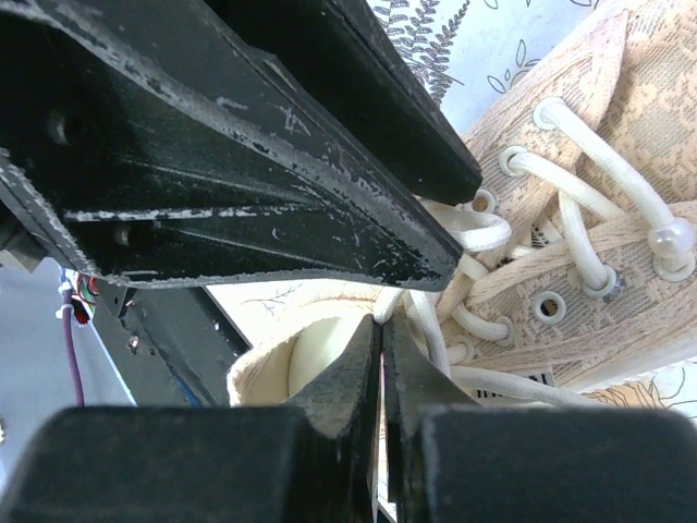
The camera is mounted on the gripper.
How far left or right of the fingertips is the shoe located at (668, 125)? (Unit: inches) 3.1 to the right
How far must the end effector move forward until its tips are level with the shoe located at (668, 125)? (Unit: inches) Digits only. 1.2
